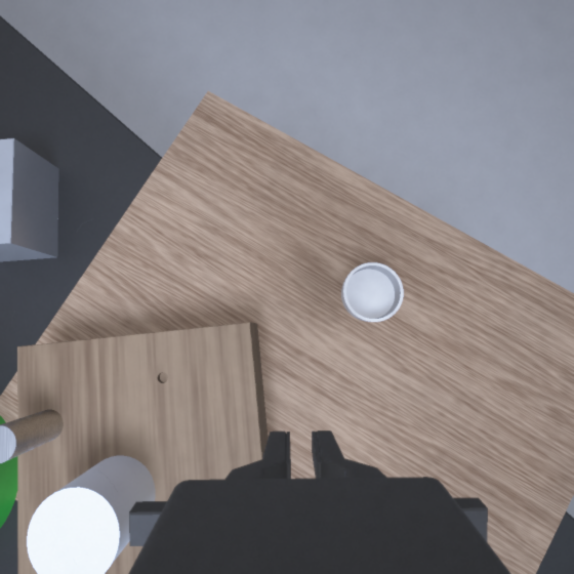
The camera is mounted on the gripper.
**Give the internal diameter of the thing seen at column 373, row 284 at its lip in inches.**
1.8 inches

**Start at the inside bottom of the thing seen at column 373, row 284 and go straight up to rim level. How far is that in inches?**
0.6 inches

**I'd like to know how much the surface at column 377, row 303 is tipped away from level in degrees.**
0°

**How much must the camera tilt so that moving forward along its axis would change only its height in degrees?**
7°

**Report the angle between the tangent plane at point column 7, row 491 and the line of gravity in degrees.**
2°

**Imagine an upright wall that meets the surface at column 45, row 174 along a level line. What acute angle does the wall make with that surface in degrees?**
0°

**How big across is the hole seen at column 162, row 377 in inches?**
0.3 inches

